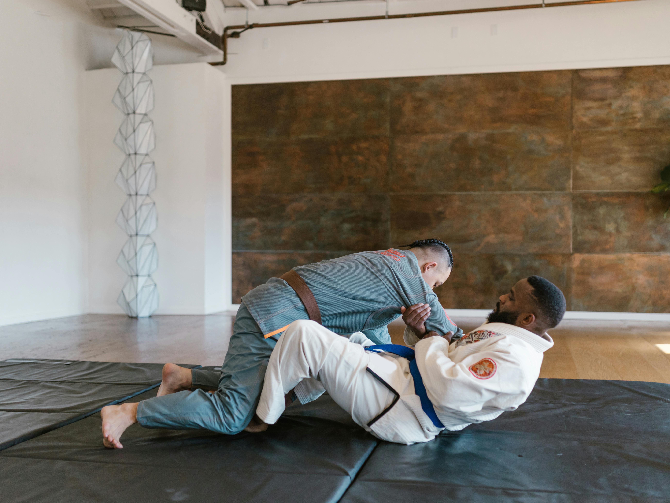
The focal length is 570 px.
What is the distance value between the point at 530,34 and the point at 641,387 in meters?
4.59

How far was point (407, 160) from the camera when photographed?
6.56 meters

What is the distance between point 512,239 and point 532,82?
5.77ft

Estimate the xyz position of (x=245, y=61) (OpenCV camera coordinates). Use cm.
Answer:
(-109, -233, 694)

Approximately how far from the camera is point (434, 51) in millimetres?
6454

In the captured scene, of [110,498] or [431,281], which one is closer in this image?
[110,498]

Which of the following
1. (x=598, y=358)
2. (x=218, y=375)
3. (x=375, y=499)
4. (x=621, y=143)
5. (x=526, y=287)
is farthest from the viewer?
(x=621, y=143)

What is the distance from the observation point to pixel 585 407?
2.52 metres

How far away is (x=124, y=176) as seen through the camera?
6.36 m

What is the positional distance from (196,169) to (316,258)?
5.77 feet

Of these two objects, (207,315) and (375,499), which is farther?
(207,315)

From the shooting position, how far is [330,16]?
6.71m

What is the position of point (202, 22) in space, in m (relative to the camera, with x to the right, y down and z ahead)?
(-1.53, -2.64, 6.54)

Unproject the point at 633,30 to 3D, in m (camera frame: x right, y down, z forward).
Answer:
(3.21, -2.37, 6.05)

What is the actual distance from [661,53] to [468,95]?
2.04 m

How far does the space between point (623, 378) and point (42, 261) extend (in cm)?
571

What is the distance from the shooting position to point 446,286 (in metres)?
6.46

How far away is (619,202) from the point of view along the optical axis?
6135 millimetres

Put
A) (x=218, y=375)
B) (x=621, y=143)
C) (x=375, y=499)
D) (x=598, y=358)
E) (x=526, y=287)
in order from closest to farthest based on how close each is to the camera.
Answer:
(x=375, y=499) → (x=526, y=287) → (x=218, y=375) → (x=598, y=358) → (x=621, y=143)

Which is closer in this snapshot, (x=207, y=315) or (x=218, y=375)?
(x=218, y=375)

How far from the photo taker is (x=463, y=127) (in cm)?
641

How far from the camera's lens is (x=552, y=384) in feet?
9.64

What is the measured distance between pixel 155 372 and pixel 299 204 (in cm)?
388
